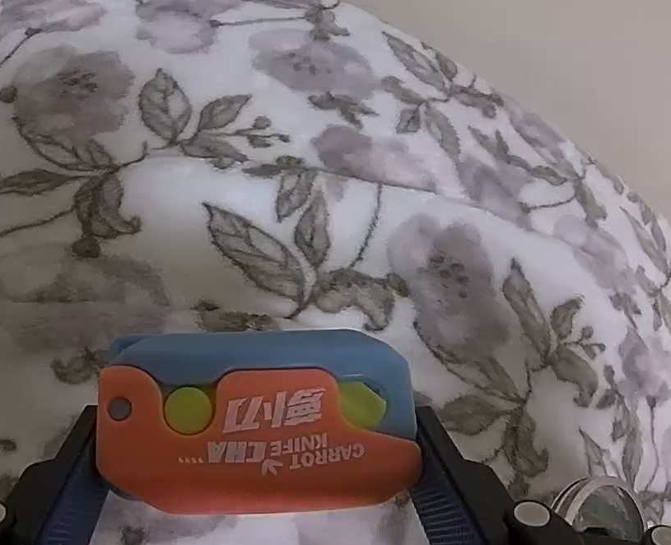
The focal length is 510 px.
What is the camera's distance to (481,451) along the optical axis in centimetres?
20.6

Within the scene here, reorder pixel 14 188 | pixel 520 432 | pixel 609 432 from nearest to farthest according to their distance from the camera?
pixel 14 188, pixel 520 432, pixel 609 432

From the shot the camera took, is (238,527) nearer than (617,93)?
Yes

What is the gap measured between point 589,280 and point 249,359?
9.75 inches

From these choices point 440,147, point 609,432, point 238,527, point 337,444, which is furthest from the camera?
point 440,147

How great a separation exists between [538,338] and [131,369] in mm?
208

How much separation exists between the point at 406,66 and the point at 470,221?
4.92 inches

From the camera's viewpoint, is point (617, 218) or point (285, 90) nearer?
point (285, 90)

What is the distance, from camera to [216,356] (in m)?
0.105

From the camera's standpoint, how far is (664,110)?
12.58 inches

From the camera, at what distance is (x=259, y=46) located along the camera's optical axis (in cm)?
27.6

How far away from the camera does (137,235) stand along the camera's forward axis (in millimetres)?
193

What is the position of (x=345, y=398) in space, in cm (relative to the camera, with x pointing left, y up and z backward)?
(-0.2, -2.7, -10.6)

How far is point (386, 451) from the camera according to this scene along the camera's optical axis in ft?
0.332

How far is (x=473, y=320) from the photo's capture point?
0.766 ft

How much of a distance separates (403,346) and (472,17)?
253mm

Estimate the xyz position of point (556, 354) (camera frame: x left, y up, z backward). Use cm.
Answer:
(-11.7, -4.1, -24.6)

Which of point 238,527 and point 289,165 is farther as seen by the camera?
point 289,165

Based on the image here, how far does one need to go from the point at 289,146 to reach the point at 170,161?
0.060 metres

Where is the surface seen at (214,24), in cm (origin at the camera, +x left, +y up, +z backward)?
(6.8, 15.1, -27.4)

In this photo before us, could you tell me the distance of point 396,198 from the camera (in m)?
0.248

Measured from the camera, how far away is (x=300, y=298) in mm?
206

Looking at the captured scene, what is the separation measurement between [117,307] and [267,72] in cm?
16.4
